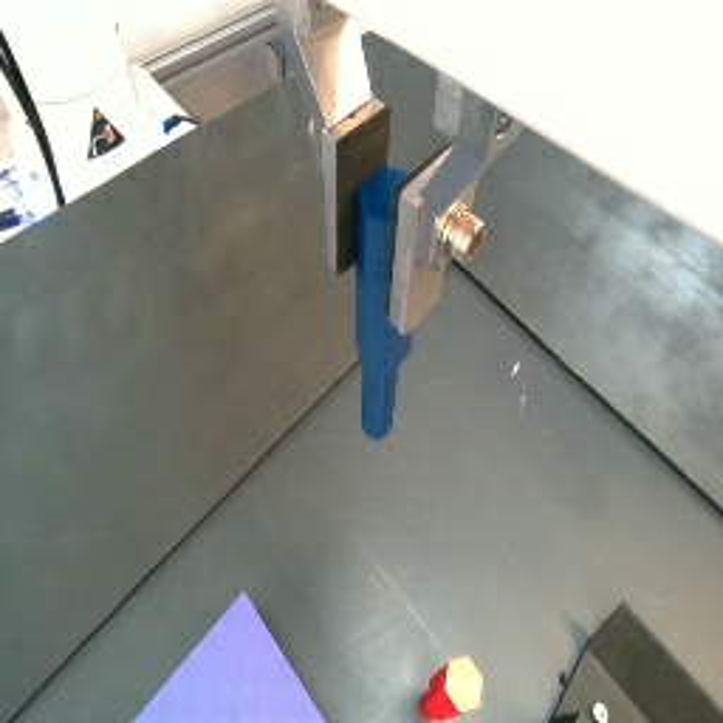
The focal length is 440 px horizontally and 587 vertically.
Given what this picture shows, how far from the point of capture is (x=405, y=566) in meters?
0.37

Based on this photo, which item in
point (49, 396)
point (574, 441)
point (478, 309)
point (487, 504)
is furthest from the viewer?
point (478, 309)

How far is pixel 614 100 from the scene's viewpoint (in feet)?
0.21

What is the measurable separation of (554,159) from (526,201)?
4.1 cm

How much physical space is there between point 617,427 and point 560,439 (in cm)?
6.5

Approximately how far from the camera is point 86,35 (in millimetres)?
365

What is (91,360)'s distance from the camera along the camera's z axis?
31.6cm

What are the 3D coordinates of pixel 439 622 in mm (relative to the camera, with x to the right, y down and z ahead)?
(70, 156, 355)

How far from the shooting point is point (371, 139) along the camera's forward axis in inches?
5.39

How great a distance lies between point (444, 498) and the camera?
40.2 cm

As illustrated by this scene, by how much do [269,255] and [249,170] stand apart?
0.06 meters

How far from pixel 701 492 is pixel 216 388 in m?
0.46

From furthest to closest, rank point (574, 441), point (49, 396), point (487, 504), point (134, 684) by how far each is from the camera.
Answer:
point (574, 441)
point (487, 504)
point (134, 684)
point (49, 396)

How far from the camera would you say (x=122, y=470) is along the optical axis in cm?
33.3

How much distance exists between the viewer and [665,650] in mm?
322

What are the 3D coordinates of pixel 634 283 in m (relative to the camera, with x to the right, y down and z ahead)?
(0.277, -0.060, 0.432)

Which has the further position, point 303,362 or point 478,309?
point 478,309

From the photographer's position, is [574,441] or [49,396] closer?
[49,396]

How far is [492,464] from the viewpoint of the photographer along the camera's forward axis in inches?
16.53

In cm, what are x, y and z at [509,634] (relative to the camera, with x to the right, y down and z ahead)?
(12.7, 16.3, 35.5)

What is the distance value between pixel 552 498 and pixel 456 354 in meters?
0.14

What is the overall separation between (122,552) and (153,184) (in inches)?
8.33
